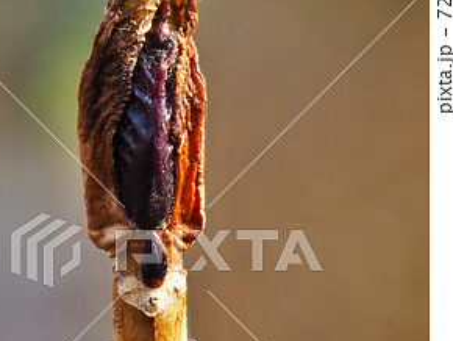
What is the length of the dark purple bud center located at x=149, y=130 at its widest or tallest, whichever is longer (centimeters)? Roughly 1.8 centimeters at its longest.
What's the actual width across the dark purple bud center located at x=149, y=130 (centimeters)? About 0.4 centimeters across.
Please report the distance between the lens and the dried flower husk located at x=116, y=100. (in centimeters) About 9.8 centimeters.
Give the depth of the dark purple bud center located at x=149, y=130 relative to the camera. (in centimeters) 9.8 centimeters from the camera.
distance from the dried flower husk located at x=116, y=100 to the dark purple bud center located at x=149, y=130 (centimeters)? Somewhere around 0.3 centimeters.
